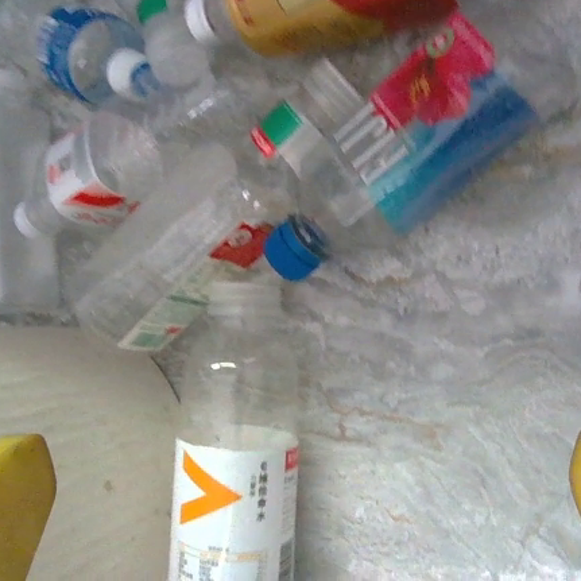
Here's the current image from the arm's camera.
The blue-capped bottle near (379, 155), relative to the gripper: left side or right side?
right

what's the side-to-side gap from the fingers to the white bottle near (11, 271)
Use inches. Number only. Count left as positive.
+9.1

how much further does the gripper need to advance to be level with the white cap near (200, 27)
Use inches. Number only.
10.7

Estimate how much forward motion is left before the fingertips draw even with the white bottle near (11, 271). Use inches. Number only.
11.6

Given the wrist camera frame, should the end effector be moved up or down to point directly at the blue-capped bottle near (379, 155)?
up

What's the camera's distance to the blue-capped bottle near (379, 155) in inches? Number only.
9.1

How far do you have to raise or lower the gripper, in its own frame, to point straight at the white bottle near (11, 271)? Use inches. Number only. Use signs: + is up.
-4.4

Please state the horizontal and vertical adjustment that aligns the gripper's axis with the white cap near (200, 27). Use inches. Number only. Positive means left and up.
+2.5, +2.5

